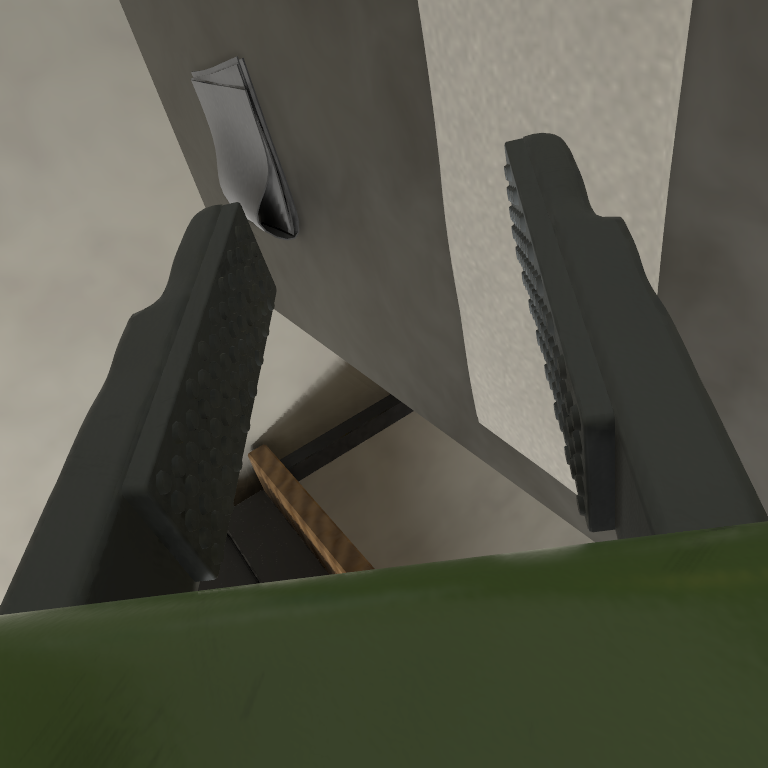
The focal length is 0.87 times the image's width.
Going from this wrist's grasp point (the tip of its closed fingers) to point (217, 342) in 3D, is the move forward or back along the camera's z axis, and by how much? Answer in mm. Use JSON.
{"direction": "back", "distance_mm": 34}

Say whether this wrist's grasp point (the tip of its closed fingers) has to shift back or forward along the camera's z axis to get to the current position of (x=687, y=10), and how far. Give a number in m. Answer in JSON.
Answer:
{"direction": "forward", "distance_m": 0.044}

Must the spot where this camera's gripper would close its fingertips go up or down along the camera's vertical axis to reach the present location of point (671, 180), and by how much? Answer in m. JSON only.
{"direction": "up", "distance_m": 0.027}

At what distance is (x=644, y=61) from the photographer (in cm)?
20.2

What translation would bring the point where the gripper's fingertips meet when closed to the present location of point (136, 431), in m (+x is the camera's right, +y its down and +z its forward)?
(-0.031, 0.045, -0.054)

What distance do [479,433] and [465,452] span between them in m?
1.184

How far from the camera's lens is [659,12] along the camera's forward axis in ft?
0.625

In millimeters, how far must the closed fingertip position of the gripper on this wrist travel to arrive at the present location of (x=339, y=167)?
296

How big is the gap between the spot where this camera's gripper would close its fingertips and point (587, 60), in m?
0.121

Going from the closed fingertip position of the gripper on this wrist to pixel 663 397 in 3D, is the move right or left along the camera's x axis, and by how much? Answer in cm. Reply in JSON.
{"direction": "right", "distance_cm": 3.0}

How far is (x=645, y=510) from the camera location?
63 millimetres

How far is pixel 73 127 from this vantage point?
93.0 centimetres

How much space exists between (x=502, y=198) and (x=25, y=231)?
868 millimetres

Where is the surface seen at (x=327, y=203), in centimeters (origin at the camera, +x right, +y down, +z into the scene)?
(-3.9, -12.4, 46.3)

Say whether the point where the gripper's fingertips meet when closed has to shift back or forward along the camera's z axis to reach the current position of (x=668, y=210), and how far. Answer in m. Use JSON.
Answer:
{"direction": "forward", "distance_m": 0.084}

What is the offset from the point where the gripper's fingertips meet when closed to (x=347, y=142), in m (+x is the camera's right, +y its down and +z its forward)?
(-0.021, -0.102, 0.253)

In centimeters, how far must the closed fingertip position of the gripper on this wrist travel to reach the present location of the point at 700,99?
11.6

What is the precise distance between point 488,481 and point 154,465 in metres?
1.655

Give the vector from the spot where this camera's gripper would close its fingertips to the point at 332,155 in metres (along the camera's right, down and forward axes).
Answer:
(-0.031, -0.103, 0.279)

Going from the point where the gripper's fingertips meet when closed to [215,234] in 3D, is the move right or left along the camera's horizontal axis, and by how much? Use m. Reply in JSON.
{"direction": "left", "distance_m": 0.030}
